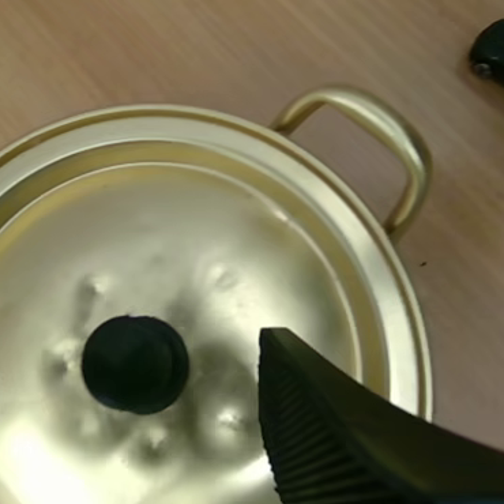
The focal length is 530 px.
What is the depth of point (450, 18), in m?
0.27
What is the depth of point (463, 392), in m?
0.22
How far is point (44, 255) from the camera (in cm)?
18.1
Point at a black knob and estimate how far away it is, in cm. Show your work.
Location: (134, 363)
Endpoints: (81, 365), (190, 365)
Size in the image = 190 - 81 = 109 px
Real size ≈ 3.1 cm
Depth = focal length * real size / size in the image = 530 * 3.1 / 109 = 15.1 cm
